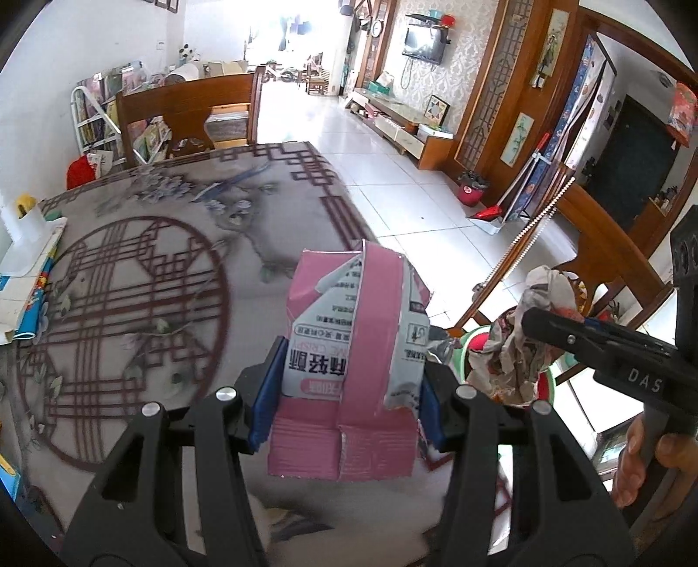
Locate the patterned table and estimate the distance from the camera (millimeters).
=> (153, 262), 325 millimeters
